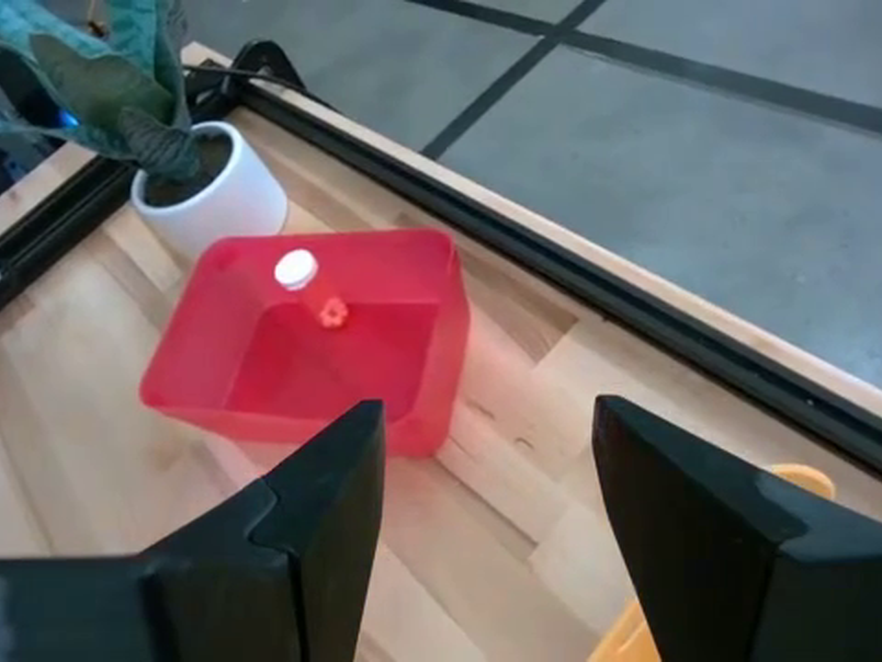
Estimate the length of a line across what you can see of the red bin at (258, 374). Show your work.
Actual span ≈ 18.9 cm
Edges: (172, 320), (463, 347)
Span in pixels = √((463 - 172)² + (347 - 320)²) = 292 px
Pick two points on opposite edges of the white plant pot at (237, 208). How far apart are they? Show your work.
Actual span ≈ 9.7 cm
Edges: (164, 239), (260, 159)
Span in pixels = √((260 - 164)² + (239 - 159)²) = 125 px
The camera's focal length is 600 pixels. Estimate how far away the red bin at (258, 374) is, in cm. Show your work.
Distance = focal length · actual span / span in pixels = 600 · 18.9 / 292 = 38.8 cm
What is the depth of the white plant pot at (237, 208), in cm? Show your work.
Distance = focal length · actual span / span in pixels = 600 · 9.7 / 125 = 46.6 cm
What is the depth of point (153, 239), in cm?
54.7
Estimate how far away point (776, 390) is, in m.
0.298
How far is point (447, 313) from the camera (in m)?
0.333
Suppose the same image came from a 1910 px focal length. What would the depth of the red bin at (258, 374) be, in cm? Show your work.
Distance = focal length · actual span / span in pixels = 1910 · 18.9 / 292 = 123.6 cm
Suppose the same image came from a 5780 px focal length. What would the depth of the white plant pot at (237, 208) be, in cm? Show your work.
Distance = focal length · actual span / span in pixels = 5780 · 9.7 / 125 = 448.5 cm
